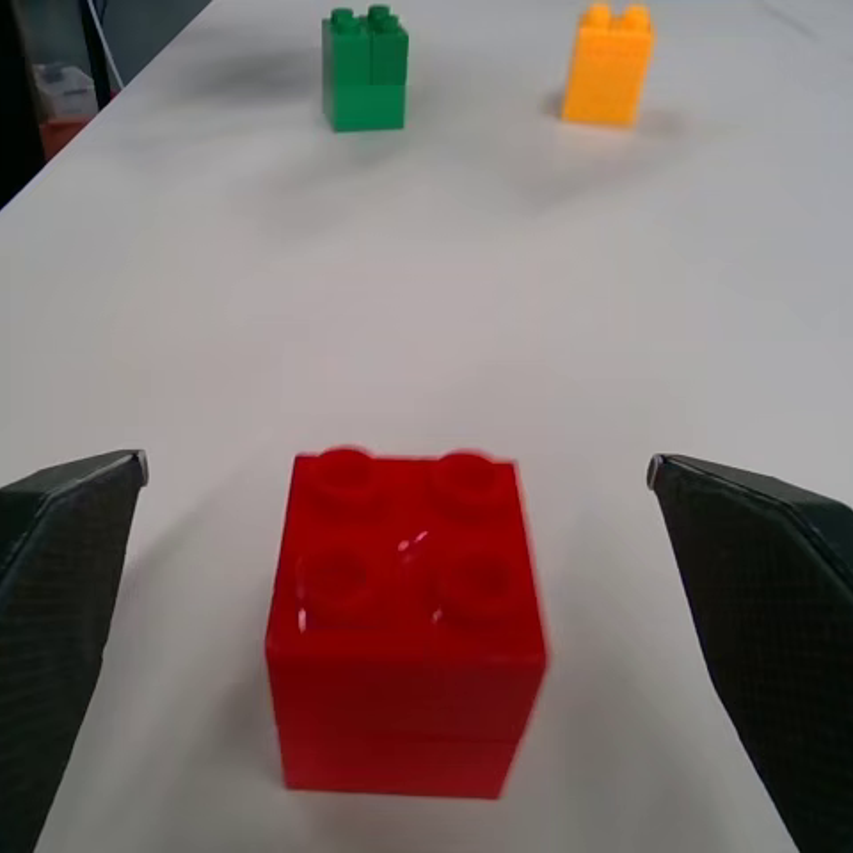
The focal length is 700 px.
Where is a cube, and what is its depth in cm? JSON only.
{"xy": [406, 615], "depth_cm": 8.1}
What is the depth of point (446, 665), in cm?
7.8
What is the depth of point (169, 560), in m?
0.122
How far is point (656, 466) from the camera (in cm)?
10.0
